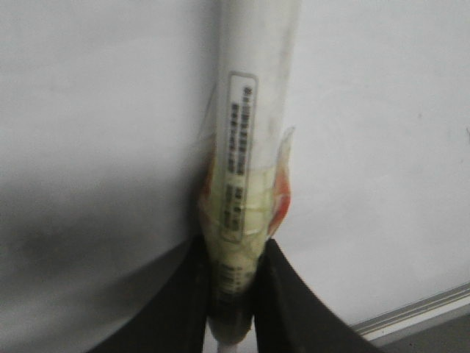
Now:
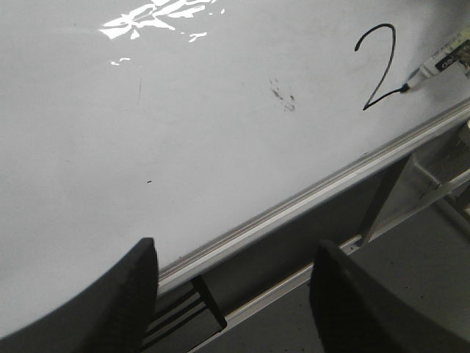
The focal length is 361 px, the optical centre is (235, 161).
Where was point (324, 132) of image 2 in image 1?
out of view
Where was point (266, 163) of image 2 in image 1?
[409, 248]
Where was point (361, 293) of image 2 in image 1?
on the gripper
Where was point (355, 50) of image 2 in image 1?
out of view
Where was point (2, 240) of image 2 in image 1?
out of view
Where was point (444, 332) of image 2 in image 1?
on the gripper
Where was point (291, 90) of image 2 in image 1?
out of view
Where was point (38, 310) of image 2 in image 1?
out of view
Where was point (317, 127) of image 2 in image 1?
out of view
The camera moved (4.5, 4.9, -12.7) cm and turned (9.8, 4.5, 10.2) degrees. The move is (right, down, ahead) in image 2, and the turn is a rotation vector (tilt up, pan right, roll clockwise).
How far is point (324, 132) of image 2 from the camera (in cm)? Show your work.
Same point in image 1: out of view, so can't triangulate
Depth by eye ≈ 29.0 cm
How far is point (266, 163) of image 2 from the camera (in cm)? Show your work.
Same point in image 1: (409, 248)
Lens distortion: small
Without the rotation = (409, 248) rotated by (-9.8, -4.5, -10.2) degrees = (401, 281)
Disparity in x = 401 − 266 = 135 px
Pixels from centre = 401 − 235 = 166 px
Depth = (focal length × move right − pixels from centre × move ahead) ÷ disparity = (361 × 4.5 − 166 × (-12.7)) ÷ 135 = (1624.5 − (-2108.2)) ÷ 135 = 3732.7 ÷ 135 = 27.6 cm
